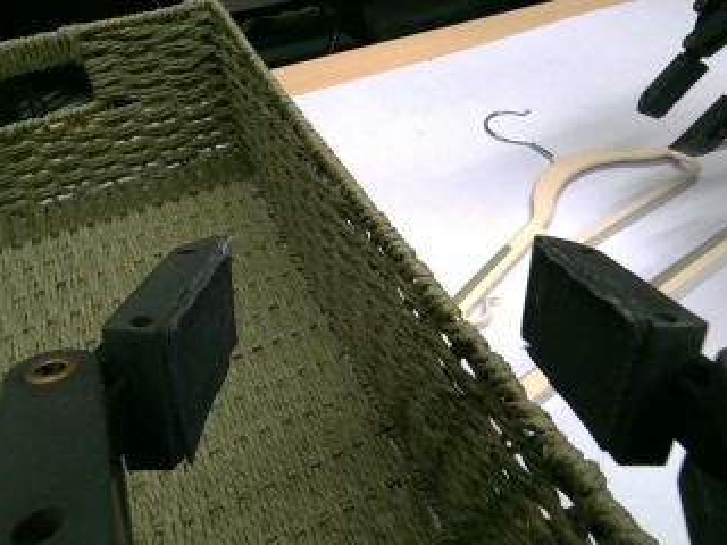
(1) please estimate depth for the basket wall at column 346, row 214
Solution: The basket wall at column 346, row 214 sits about 8.2 inches away.
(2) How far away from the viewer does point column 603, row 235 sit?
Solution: Roughly 13.4 inches from the viewpoint.
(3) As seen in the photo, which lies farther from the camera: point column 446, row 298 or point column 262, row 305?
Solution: point column 262, row 305
